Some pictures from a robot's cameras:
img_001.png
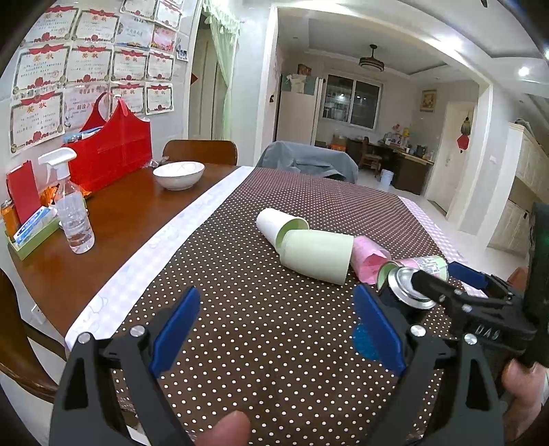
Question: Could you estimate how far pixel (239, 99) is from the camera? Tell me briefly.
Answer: Somewhere near 2.02m.

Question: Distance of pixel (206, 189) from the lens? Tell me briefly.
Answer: Around 0.60m.

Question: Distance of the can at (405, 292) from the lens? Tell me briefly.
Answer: Roughly 0.17m.

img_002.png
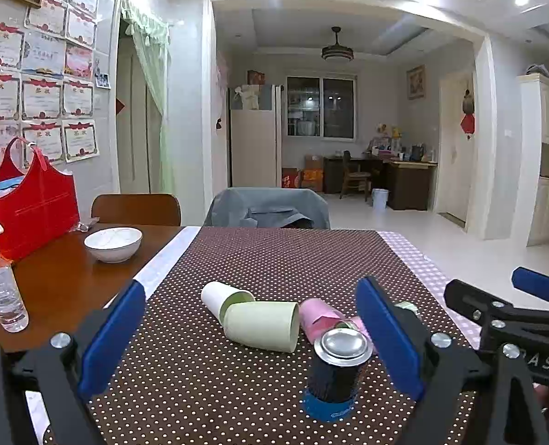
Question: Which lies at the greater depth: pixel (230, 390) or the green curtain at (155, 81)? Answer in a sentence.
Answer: I'd go with the green curtain at (155, 81).

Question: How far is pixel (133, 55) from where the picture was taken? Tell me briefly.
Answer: Looks like 1.95m.

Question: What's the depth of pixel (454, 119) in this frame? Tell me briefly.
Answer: Estimated at 3.31m.

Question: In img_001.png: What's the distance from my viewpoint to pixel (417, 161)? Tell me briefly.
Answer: Maybe 3.17m.

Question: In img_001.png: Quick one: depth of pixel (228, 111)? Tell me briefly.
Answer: About 2.02m from the camera.

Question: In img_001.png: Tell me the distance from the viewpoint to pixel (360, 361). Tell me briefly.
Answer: About 0.21m from the camera.

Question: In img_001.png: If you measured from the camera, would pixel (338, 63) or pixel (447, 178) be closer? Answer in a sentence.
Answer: That's pixel (447, 178).

